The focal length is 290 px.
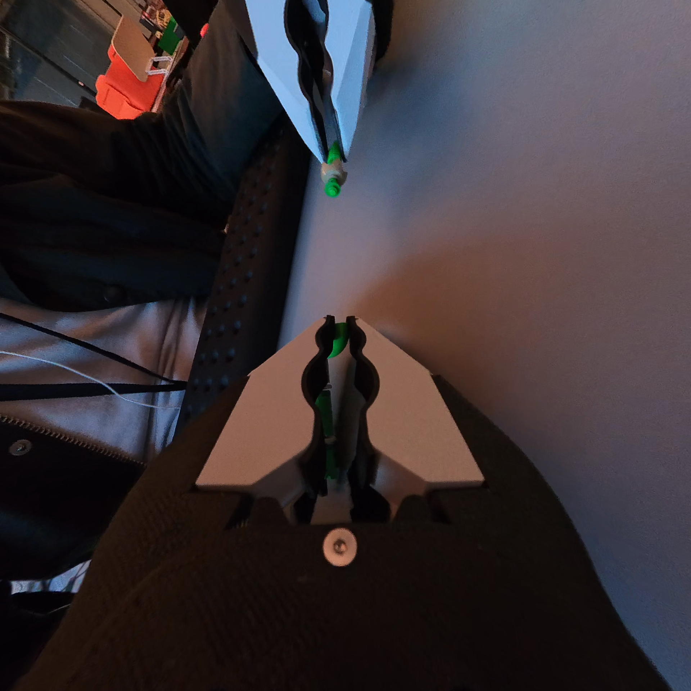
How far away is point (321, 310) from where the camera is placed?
7.61 inches

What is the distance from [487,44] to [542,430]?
0.686ft

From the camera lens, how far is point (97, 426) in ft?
0.874

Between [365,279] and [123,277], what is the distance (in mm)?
265

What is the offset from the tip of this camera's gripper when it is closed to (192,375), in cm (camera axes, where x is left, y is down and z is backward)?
(12.7, 3.9, -9.1)

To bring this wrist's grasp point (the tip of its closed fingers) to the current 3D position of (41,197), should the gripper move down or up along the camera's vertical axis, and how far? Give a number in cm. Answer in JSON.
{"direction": "up", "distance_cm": 11.9}

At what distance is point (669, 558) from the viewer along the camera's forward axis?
0.074 m

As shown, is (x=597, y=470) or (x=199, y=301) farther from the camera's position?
(x=199, y=301)

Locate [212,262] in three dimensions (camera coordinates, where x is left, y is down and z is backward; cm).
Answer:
(15.5, -9.6, -33.8)

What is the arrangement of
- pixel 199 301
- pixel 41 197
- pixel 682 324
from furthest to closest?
pixel 199 301, pixel 41 197, pixel 682 324

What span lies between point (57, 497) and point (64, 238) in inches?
8.94

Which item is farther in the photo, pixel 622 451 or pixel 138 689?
pixel 622 451

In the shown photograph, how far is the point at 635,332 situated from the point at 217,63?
354 mm

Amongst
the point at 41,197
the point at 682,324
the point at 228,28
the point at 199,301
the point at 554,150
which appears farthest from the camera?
the point at 199,301

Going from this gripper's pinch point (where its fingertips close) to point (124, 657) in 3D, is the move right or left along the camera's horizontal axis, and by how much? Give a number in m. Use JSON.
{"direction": "left", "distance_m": 0.028}

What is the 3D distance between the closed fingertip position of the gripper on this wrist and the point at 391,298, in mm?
30

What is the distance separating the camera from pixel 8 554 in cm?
21.4

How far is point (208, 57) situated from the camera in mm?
258

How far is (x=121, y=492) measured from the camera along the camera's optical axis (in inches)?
10.29

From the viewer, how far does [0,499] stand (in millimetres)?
213

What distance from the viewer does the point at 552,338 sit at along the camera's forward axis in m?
0.104

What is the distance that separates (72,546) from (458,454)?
1.062ft

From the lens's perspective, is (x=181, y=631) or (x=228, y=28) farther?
(x=228, y=28)

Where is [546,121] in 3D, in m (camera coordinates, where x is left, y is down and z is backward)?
(-0.089, -0.099, -0.128)

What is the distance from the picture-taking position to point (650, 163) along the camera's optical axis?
10.0 cm

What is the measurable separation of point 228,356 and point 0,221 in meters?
0.244

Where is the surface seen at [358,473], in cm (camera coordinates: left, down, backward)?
(-0.6, 6.1, -13.9)
